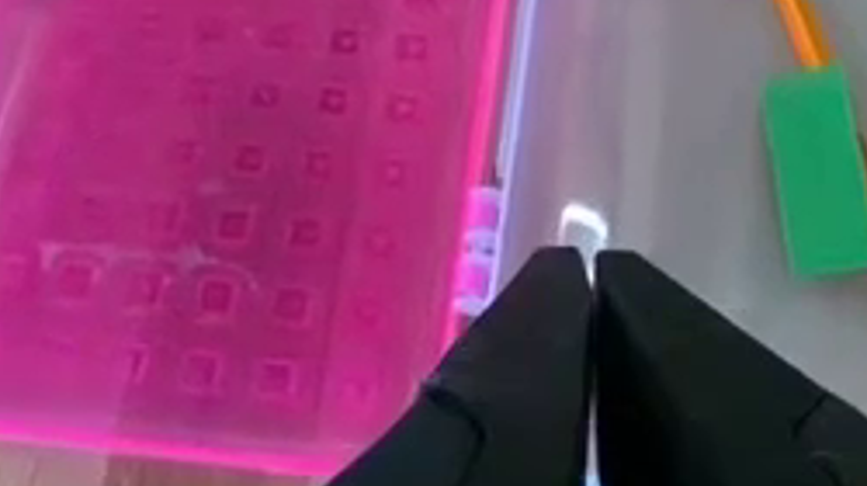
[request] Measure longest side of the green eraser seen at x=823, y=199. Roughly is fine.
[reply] 47 mm
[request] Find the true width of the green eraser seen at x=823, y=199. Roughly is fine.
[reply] 20 mm
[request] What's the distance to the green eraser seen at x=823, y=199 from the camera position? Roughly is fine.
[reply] 248 mm
